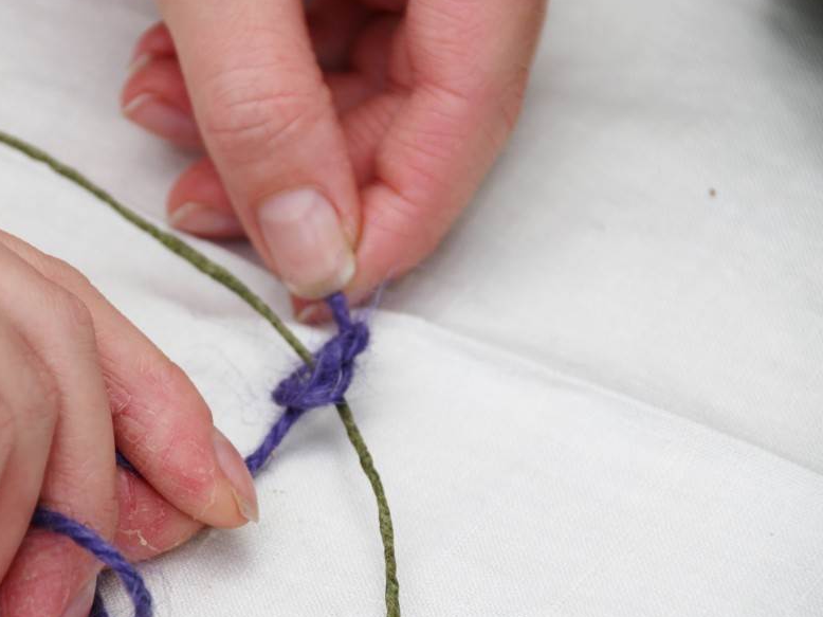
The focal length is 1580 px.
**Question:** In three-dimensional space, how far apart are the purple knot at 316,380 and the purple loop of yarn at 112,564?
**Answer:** 5.1 cm

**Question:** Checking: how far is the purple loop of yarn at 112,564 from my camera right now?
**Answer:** 20.4 cm

